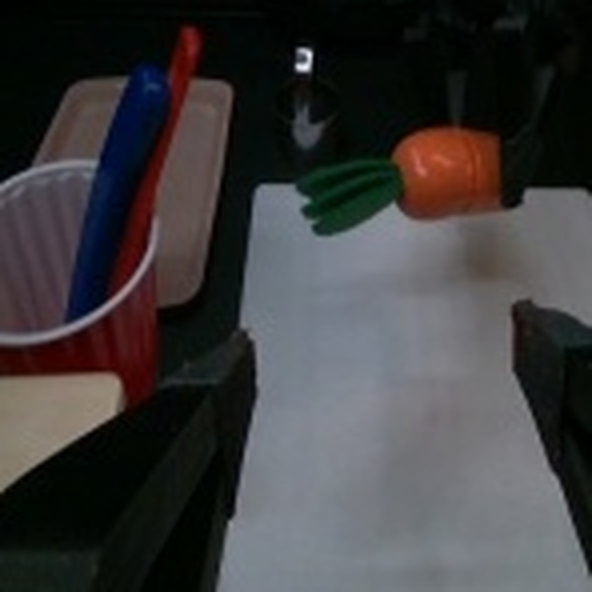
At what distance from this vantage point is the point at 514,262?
1.450 ft

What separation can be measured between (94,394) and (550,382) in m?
0.189

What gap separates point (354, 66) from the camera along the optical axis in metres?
0.591

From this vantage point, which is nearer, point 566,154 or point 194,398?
point 194,398

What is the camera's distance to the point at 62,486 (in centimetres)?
9.0

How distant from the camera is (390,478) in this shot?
13.90 inches

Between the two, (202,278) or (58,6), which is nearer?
(202,278)

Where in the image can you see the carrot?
[450,174]

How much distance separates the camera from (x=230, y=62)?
0.599m

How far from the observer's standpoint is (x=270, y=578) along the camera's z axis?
326 mm

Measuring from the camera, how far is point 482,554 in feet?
1.069

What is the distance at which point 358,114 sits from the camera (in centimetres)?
54.7

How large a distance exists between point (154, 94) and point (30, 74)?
36.7cm

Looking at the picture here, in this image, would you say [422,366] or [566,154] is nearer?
[422,366]

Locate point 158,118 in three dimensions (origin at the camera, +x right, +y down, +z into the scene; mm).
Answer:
(-63, -62, 294)

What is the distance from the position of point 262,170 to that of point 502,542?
11.28 inches

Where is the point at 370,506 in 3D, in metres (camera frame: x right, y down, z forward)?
(0.041, 0.086, 0.345)
